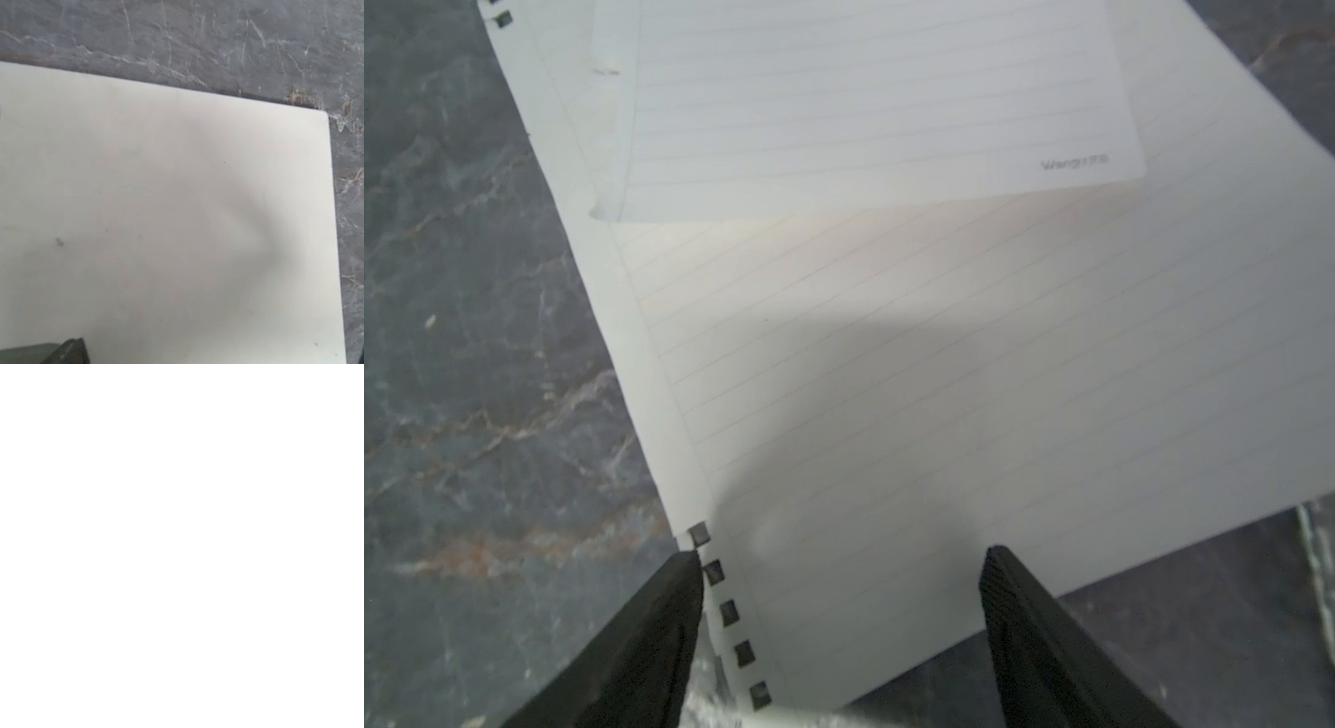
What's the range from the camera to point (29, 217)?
108 millimeters
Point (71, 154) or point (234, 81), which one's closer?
point (71, 154)
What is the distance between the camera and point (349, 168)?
146 millimeters
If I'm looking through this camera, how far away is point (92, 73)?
120 millimeters
